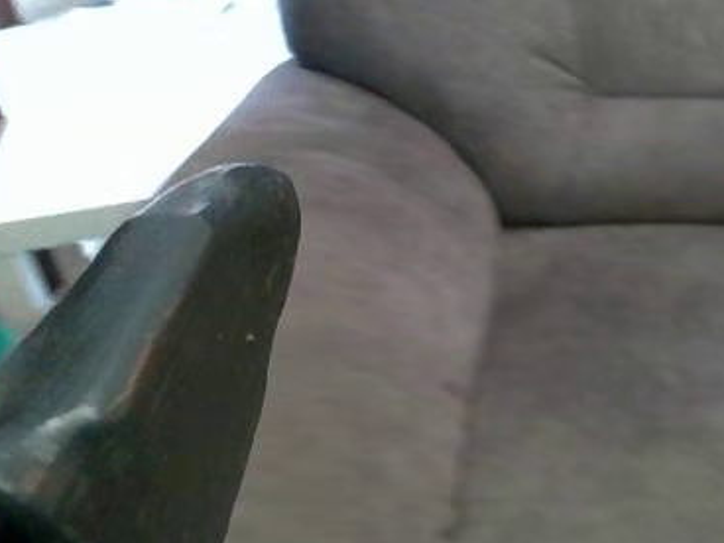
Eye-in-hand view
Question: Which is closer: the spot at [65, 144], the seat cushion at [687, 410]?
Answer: seat cushion at [687, 410]

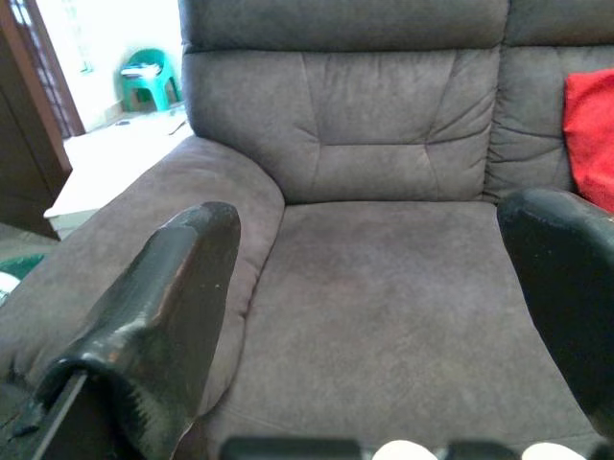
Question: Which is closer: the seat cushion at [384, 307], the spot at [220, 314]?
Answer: spot at [220, 314]

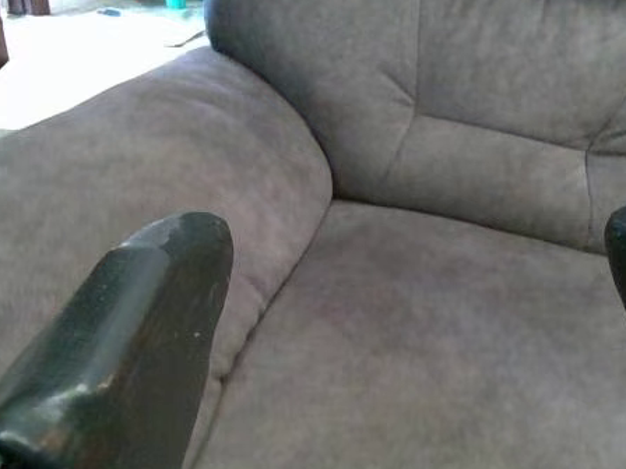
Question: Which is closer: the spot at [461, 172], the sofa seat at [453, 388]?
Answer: sofa seat at [453, 388]

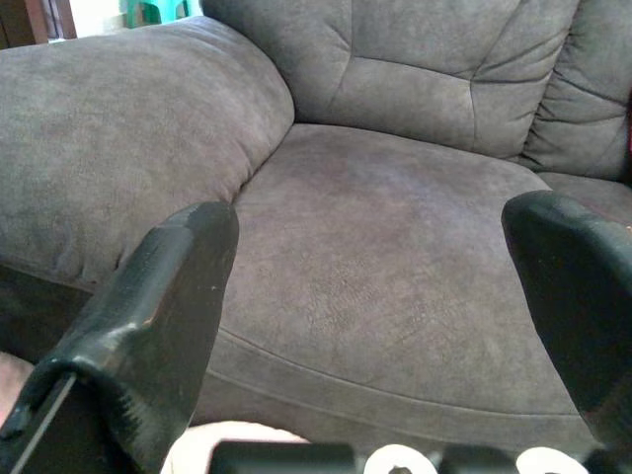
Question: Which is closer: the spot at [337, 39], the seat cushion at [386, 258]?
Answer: seat cushion at [386, 258]

